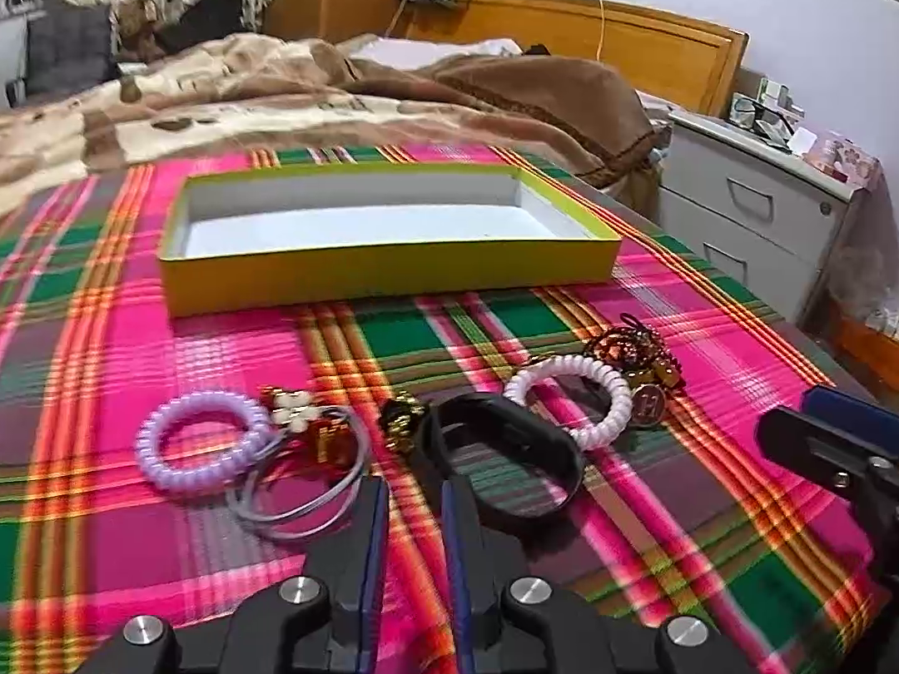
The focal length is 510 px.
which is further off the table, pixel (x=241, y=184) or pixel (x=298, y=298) pixel (x=241, y=184)
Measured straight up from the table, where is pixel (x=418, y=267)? about 0.017m
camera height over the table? about 0.146m
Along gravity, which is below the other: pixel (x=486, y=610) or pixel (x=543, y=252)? pixel (x=543, y=252)
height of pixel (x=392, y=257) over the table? about 0.025m
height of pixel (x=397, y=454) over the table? about 0.000m
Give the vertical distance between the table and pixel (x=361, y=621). about 0.068m
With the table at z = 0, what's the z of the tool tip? about 0.040m
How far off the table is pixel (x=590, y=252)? about 0.025m
